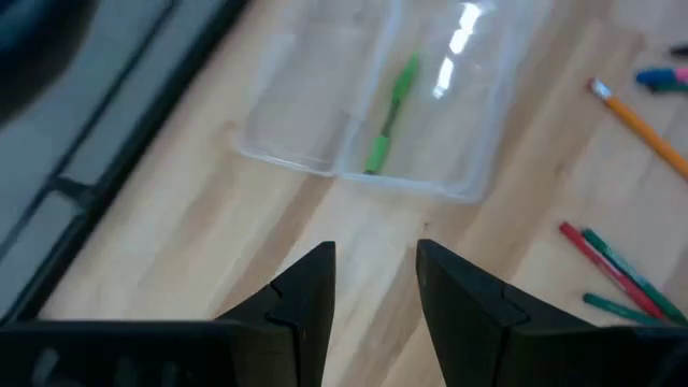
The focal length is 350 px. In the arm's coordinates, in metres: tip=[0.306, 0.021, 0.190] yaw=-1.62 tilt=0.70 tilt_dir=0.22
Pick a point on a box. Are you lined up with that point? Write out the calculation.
Box: pixel (371, 102)
Spot straight below the gripper: (411, 292)
Offset right in the image ≈ -0.029 m
Offset up in the image ≈ 0.184 m
Image right, in the arm's axes = (cos(yaw), sin(yaw)) = (cos(-1.62), sin(-1.62)) = (-0.049, -0.999)
Image up, in the arm's axes = (-sin(yaw), cos(yaw)) = (0.999, -0.049)
Move = offset right * image right + offset up * image up = -0.029 * (-0.049, -0.999) + 0.184 * (0.999, -0.049) = (0.185, 0.020) m
Target = tip + move = (0.306, 0.021) + (0.185, 0.020) = (0.491, 0.041) m
Distance to move = sqrt(0.185^2 + 0.020^2) = 0.186 m
Lined up (within 0.02 m)? 0.186 >= 0.02, so no
